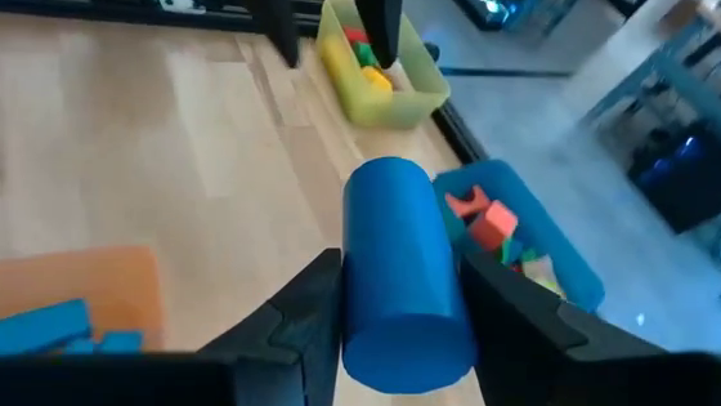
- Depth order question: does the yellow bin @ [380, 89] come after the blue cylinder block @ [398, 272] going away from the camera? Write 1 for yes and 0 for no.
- 1
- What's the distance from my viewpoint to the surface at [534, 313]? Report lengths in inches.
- 2.8 inches
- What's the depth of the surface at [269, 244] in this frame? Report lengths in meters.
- 0.380 meters
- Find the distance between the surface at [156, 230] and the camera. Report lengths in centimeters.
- 34.6 centimeters
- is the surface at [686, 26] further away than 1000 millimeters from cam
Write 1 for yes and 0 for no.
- 1
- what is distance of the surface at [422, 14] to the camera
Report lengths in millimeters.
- 2692 millimeters
